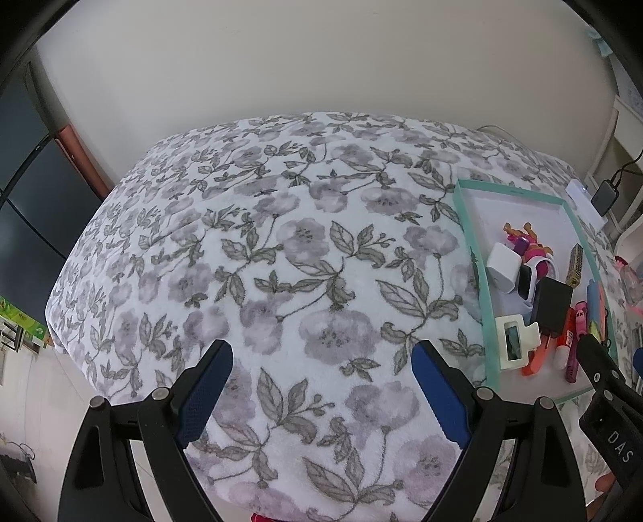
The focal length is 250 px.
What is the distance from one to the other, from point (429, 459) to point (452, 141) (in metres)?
0.505

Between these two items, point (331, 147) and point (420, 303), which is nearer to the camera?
point (420, 303)

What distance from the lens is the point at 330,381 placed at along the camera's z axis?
21.5 centimetres

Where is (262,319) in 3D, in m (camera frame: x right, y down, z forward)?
(-0.062, 0.046, 0.256)

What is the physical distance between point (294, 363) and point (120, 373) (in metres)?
0.257

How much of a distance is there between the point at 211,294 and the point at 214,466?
20.1 centimetres

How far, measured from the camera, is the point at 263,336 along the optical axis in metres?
0.246

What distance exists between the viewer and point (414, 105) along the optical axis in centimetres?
42.9

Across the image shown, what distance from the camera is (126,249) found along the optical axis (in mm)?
360

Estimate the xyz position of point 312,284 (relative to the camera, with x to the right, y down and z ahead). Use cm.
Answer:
(-0.9, 0.9, 26.8)

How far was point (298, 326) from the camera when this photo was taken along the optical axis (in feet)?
0.810

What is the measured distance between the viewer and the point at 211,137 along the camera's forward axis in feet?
1.720

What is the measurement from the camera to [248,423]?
20.1cm

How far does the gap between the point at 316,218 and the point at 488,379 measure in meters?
0.276

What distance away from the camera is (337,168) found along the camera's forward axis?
36.2 cm

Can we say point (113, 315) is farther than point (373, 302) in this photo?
Yes

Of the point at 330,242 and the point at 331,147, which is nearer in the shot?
the point at 330,242
